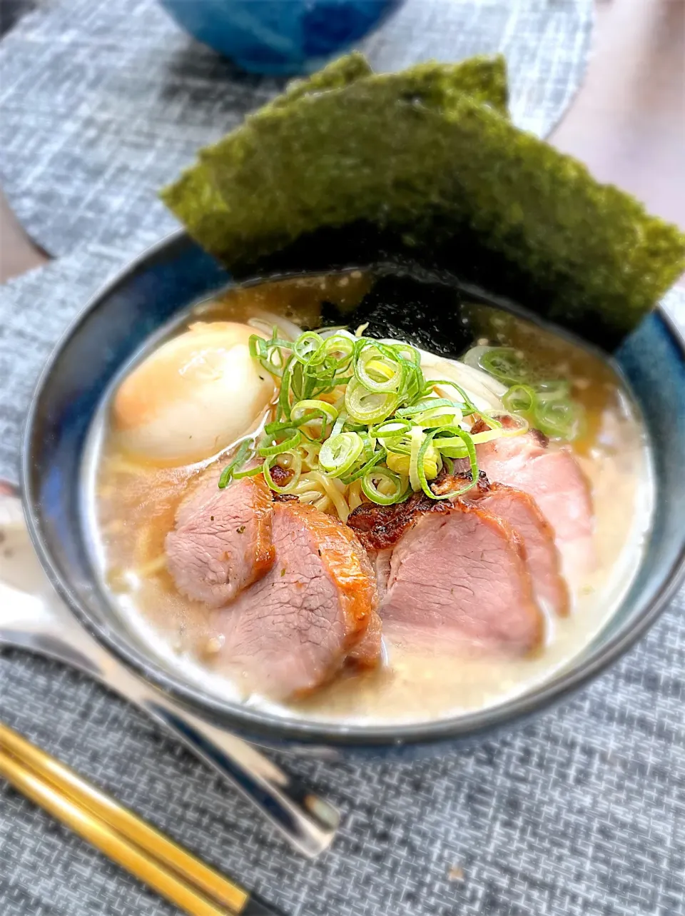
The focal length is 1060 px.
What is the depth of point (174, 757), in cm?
27.5
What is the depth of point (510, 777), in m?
0.27
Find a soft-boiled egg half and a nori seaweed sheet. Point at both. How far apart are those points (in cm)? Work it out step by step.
Soft-boiled egg half: pixel (193, 395), depth: about 29.7 cm
Nori seaweed sheet: pixel (336, 75), depth: about 29.7 cm
Difference across the image: about 9.8 cm
Depth difference = 29.7 - 29.7 = 0.0 cm
Distance = sqrt(difference across the image^2 + depth difference^2) = sqrt(9.8^2 + 0.0^2) = 9.8 cm
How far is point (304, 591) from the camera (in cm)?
25.8
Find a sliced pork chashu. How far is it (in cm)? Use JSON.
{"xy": [303, 607], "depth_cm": 25.8}
